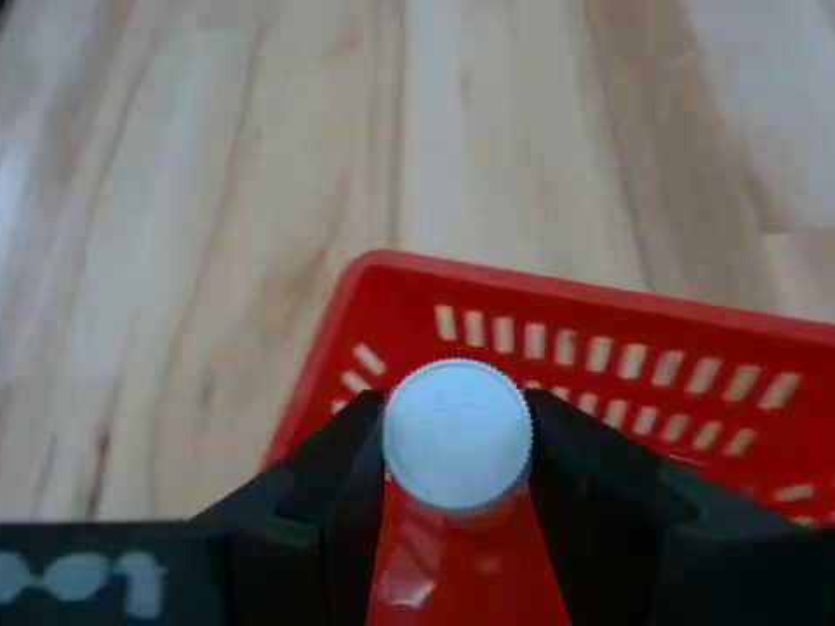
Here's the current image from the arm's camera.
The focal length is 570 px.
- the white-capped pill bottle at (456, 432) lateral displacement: Left: 0.2 cm.
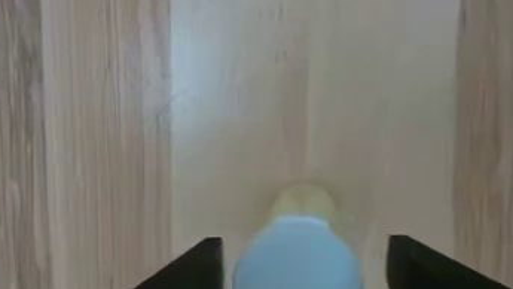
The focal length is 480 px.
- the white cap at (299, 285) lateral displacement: Left: 0.3 cm.
